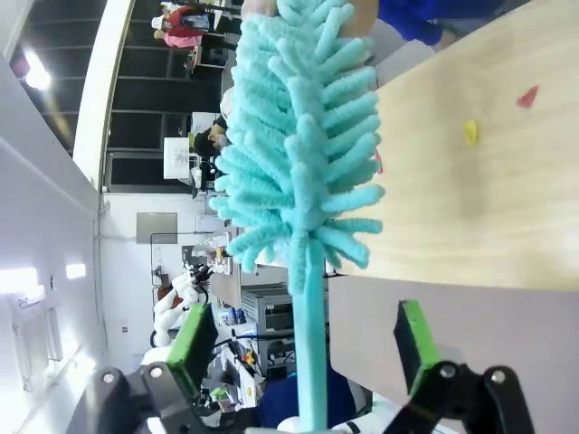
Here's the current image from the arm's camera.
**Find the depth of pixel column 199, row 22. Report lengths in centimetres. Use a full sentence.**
Pixel column 199, row 22 sits 312.9 centimetres from the camera.

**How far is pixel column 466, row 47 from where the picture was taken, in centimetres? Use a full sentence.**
The camera sees pixel column 466, row 47 at a depth of 20.7 centimetres.

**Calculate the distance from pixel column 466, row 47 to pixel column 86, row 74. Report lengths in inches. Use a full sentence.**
Going straight from pixel column 466, row 47 to pixel column 86, row 74 covers 241.5 inches.

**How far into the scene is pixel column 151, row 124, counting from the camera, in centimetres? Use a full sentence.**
Pixel column 151, row 124 appears at a camera distance of 551.7 centimetres.

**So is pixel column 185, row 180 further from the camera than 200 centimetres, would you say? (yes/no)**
yes

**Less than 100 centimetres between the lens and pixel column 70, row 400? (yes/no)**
no

